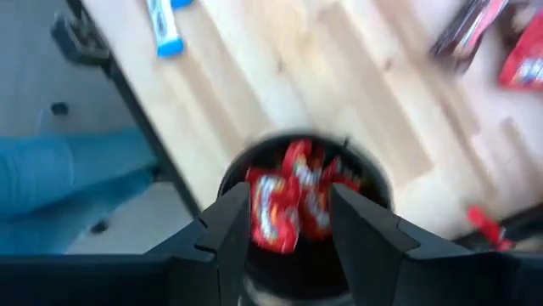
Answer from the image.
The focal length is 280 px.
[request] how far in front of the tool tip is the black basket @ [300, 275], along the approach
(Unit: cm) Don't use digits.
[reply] Eleven centimetres.
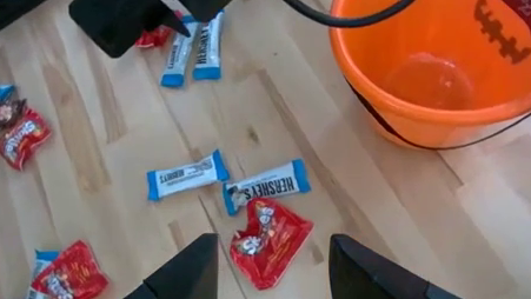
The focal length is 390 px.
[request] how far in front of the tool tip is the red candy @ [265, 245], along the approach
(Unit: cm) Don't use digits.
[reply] Twenty-three centimetres.
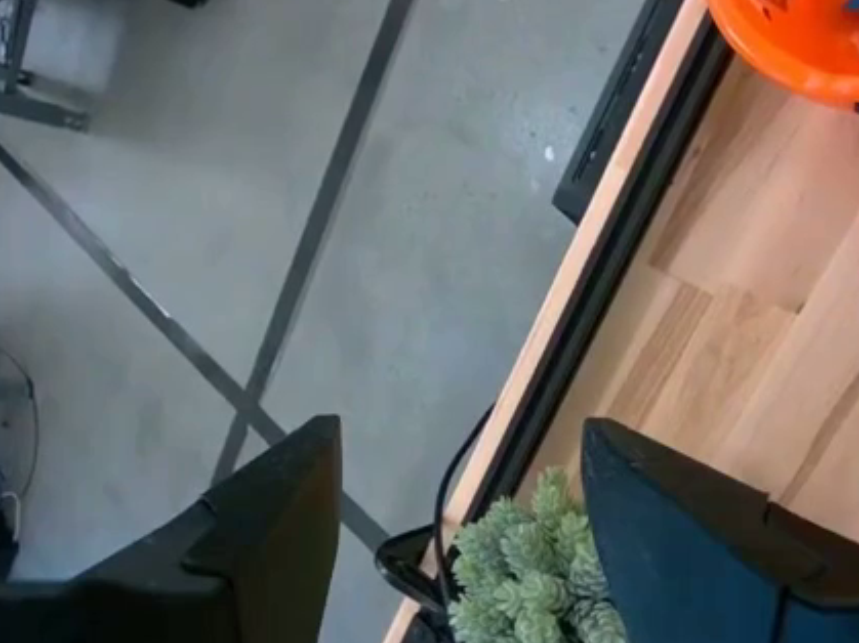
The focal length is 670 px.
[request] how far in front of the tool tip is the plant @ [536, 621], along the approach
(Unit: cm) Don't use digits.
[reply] Thirteen centimetres.
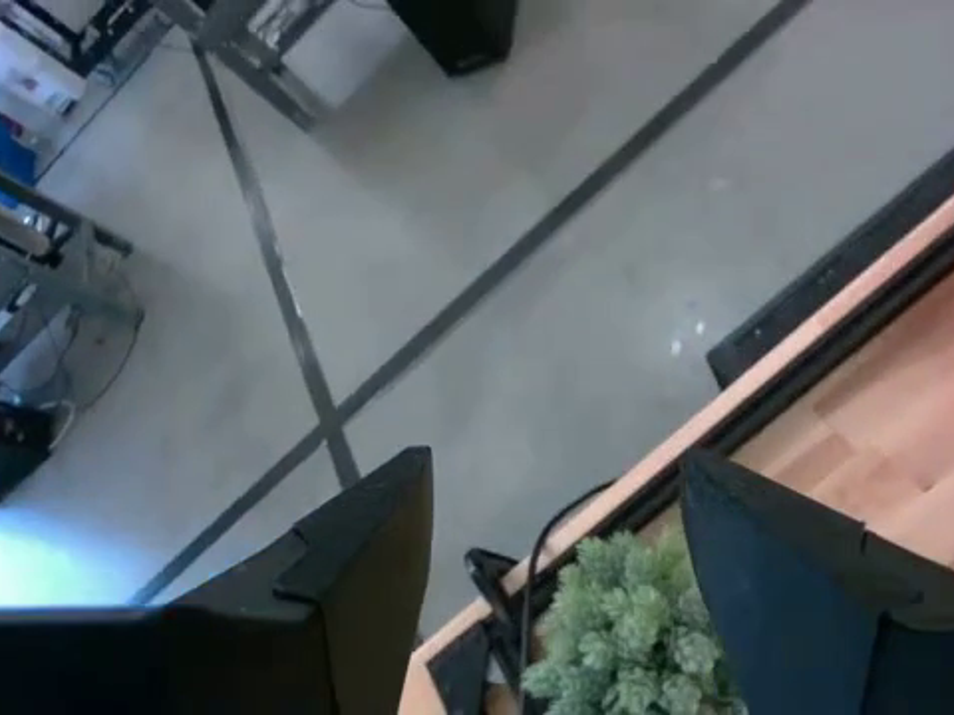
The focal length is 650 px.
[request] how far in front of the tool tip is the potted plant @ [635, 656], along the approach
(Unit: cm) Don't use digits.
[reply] Sixteen centimetres.
